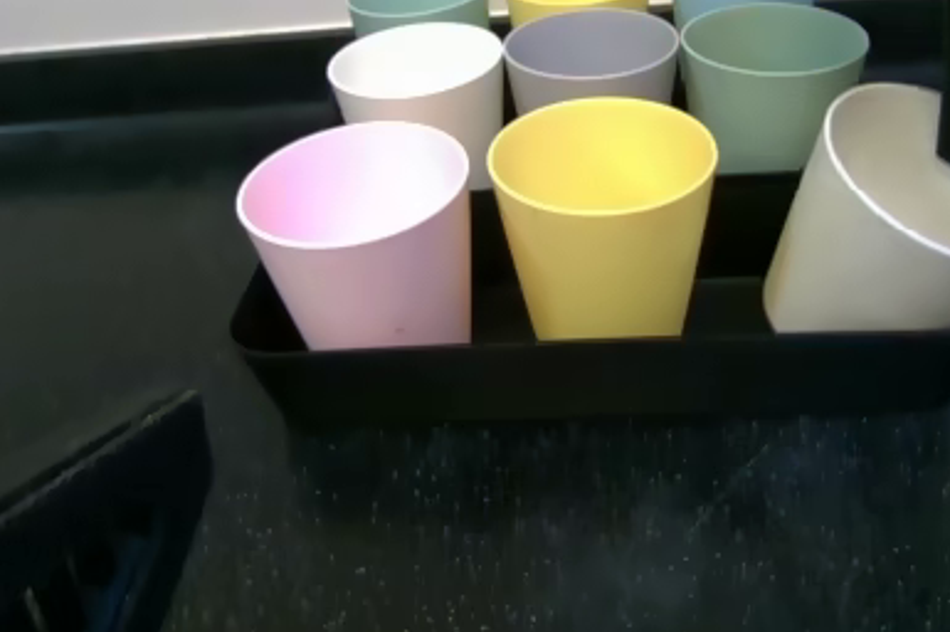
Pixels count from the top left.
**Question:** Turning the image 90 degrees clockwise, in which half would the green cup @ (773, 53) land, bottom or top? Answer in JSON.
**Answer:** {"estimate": "bottom"}

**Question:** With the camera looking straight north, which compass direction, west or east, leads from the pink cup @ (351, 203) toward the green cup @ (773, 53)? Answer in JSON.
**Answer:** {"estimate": "east"}

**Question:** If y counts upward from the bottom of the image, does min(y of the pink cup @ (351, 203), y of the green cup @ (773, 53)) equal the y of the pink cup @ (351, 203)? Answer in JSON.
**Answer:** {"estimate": "yes"}

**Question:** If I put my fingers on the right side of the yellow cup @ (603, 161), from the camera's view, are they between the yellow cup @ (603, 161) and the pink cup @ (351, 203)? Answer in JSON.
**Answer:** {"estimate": "no"}

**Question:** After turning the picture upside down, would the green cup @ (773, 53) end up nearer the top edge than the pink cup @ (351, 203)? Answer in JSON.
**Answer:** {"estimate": "no"}

